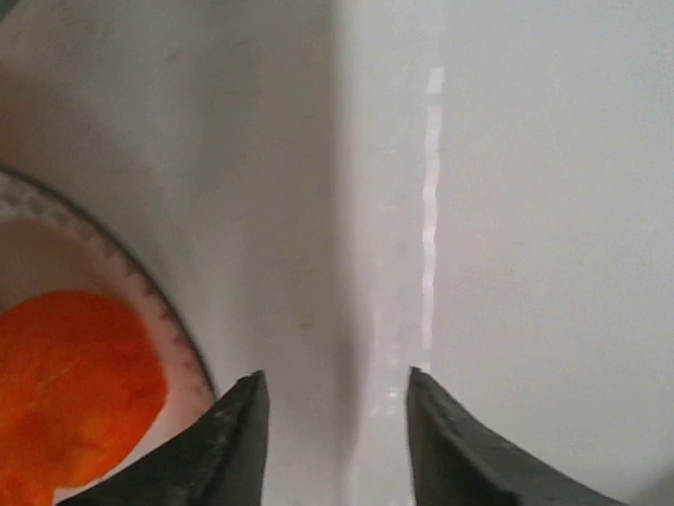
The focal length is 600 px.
Q: Which one is more distant from the lens: the spot at pixel [293, 313] or the spot at pixel [567, 100]? Reply in plain English.
A: The spot at pixel [293, 313] is further away.
Q: the depth at the spot at pixel [55, 94] (centimeters)? Reply in plain English.
A: I'd say 21.7cm.
Q: From the spot at pixel [293, 313], how far is the spot at pixel [596, 161] (centimeters)? Reply in plain English.
A: Roughly 11.1cm.
Q: For this image, determine the depth of the spot at pixel [204, 114]. (Unit: centimeters) Reply in plain English.
A: The spot at pixel [204, 114] sits about 20.6cm away.
Q: Is the spot at pixel [287, 393] less than 46cm away from where the picture was taken?
A: yes
